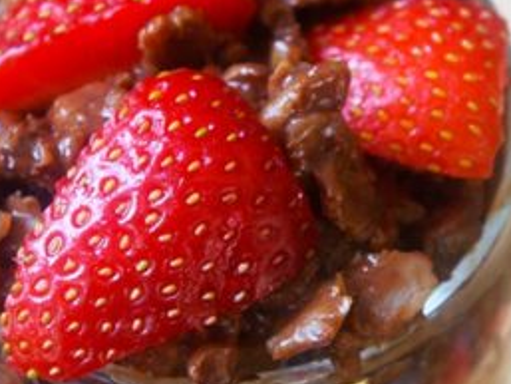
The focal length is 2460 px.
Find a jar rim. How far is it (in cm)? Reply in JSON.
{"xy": [440, 293], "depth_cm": 25.9}
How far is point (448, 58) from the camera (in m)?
0.269
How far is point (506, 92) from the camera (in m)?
0.277
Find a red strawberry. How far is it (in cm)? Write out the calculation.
Location: (158, 229)
Edges: (14, 365), (265, 130)
Apparent span = √((265 - 14)² + (365 - 130)²) = 344 px
True span ≈ 3.5 cm
Depth = focal length · true span / apparent span = 2460 · 3.5 / 344 = 25.0 cm
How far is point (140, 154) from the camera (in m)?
0.249
